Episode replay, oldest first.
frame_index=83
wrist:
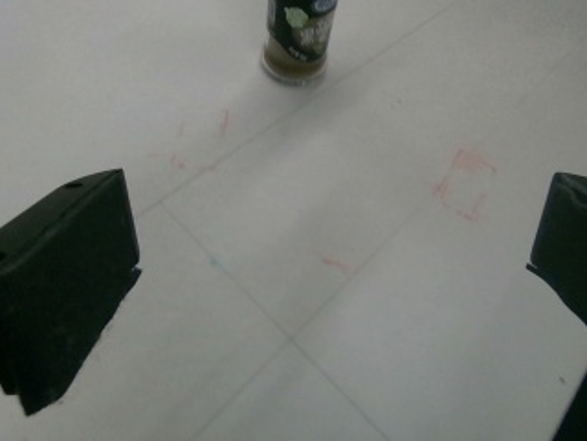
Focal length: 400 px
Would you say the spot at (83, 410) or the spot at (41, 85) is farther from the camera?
spot at (41, 85)
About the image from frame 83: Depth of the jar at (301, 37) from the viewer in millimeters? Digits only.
217
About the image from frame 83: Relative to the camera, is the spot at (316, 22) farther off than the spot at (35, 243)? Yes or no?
Yes.
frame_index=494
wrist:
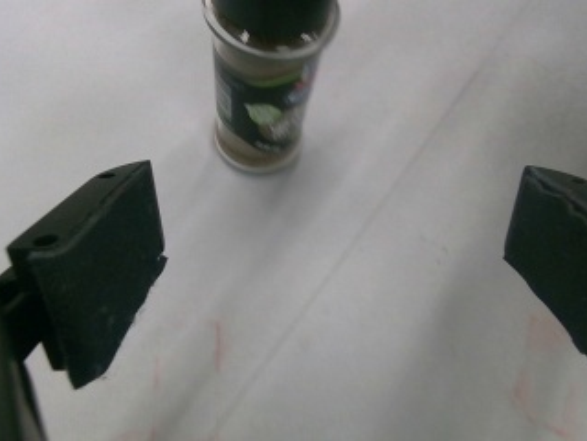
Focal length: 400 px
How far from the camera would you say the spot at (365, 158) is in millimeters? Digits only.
196
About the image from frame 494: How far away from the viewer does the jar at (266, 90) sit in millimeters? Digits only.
133
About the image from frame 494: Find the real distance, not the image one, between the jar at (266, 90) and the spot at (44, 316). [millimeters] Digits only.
94
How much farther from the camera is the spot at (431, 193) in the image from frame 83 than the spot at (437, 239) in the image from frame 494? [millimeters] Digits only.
33
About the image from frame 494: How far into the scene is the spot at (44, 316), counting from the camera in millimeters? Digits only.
66
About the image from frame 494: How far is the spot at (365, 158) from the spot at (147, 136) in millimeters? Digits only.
104
